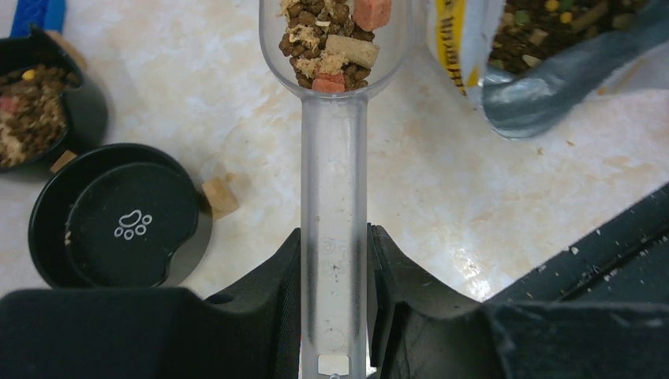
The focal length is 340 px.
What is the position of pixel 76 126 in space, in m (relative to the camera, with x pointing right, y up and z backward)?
(-0.227, 0.054, -0.291)

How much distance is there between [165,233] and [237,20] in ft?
0.798

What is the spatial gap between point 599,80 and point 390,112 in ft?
0.620

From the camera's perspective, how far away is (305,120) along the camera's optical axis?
0.414 ft

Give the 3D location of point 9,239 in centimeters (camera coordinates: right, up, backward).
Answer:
(-30.2, -4.6, -30.8)

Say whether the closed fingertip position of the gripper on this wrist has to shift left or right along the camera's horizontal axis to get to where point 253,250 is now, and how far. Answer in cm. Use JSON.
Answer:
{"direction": "left", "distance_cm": 8.0}

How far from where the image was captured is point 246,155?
33.8 cm

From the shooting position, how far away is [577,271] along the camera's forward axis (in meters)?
0.325

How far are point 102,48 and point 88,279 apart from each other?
245 mm

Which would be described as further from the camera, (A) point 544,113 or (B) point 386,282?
(A) point 544,113

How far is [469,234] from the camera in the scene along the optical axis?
32.7cm

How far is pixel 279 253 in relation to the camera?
11.4 centimetres

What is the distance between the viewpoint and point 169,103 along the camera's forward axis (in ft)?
1.143

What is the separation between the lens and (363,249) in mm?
123

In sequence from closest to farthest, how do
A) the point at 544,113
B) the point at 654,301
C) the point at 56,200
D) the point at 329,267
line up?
the point at 329,267
the point at 544,113
the point at 56,200
the point at 654,301

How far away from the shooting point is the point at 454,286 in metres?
0.315

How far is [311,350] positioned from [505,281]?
26.2 centimetres

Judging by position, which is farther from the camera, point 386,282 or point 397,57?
point 397,57

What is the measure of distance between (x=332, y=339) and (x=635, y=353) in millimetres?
97

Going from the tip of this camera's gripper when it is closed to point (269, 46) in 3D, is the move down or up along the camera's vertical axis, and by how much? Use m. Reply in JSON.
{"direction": "up", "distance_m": 0.077}

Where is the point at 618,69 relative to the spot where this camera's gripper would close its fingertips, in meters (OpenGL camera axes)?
(0.161, 0.088, -0.045)

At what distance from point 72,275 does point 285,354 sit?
0.260 m

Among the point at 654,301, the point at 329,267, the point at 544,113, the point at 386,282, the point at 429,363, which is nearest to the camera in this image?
the point at 429,363

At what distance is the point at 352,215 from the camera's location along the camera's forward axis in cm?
12.1

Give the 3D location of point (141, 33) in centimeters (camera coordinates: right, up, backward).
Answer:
(-21.6, 17.0, -36.7)

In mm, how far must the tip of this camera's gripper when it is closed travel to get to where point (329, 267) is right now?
31

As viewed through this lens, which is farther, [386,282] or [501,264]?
[501,264]
